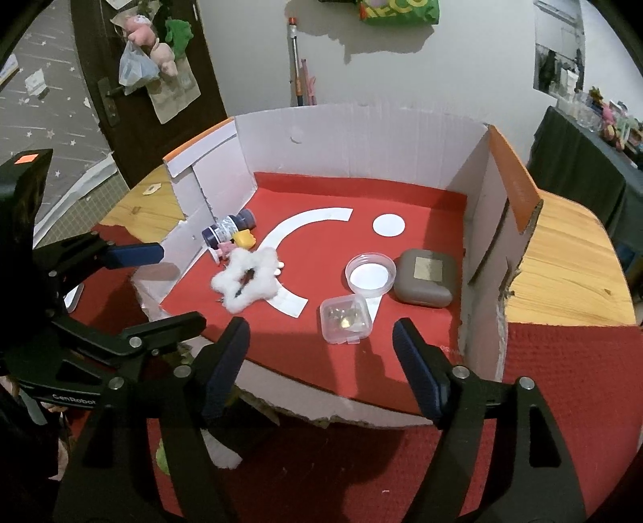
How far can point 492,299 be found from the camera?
4.86 inches

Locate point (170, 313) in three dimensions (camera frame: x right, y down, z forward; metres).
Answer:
(-0.138, 0.053, 0.196)

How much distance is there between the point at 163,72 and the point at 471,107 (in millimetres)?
1469

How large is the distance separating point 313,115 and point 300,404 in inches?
9.71

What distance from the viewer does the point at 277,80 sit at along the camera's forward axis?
3.653 ft

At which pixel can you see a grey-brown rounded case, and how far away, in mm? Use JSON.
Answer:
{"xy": [424, 277], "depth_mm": 169}

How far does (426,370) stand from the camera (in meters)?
0.071

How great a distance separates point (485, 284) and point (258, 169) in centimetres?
27.8

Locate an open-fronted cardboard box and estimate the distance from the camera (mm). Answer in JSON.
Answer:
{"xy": [361, 136], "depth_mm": 221}

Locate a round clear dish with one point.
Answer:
[370, 274]

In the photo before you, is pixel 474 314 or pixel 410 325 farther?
pixel 474 314

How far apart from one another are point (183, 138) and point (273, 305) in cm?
140.4

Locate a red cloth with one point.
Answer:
(563, 386)

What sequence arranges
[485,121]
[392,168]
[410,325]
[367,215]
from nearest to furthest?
[410,325] < [392,168] < [367,215] < [485,121]

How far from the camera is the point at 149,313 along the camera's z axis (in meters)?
0.156

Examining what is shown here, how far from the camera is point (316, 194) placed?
0.288 meters

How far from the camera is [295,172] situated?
282 millimetres

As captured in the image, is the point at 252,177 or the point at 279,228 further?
the point at 252,177

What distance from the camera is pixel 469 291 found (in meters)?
0.174

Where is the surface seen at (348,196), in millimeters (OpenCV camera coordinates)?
(33, -67, 274)

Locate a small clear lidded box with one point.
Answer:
[345,318]

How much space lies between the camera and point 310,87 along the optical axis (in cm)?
106.6
